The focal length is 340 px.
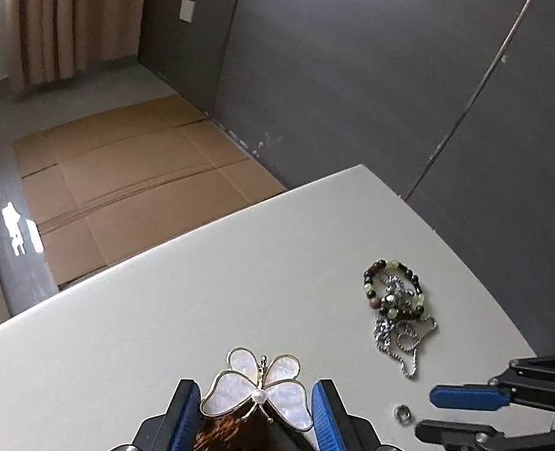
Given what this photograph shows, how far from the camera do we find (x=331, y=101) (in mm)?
815

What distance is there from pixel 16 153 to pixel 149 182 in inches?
20.16

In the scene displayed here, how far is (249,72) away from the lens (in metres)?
0.983

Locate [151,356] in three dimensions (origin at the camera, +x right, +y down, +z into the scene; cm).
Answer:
(-7.8, 7.8, 18.9)

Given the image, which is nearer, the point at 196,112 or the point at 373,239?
the point at 373,239

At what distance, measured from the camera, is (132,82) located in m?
1.324

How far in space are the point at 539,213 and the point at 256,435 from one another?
651 millimetres

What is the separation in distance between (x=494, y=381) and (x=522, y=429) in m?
0.118

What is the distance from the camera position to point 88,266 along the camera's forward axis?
699mm

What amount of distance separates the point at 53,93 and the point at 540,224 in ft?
5.477

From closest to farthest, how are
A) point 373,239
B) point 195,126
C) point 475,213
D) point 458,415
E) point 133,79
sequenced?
point 458,415 < point 373,239 < point 475,213 < point 195,126 < point 133,79

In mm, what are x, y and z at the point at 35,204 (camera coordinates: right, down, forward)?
(-653, -95, 774)

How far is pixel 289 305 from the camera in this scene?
0.244 m

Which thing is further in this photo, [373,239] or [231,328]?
[373,239]

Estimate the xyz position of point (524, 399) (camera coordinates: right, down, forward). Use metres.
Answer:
(0.172, 0.105, 0.166)

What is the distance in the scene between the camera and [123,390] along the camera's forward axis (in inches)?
6.65

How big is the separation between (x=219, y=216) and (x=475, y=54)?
2.379ft

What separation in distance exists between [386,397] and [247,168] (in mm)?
919

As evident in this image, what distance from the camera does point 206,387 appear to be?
0.186 metres

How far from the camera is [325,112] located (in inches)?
33.04

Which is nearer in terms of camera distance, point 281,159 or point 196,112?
point 281,159

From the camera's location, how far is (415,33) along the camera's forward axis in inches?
23.25

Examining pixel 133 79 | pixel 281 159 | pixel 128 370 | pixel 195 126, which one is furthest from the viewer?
pixel 133 79
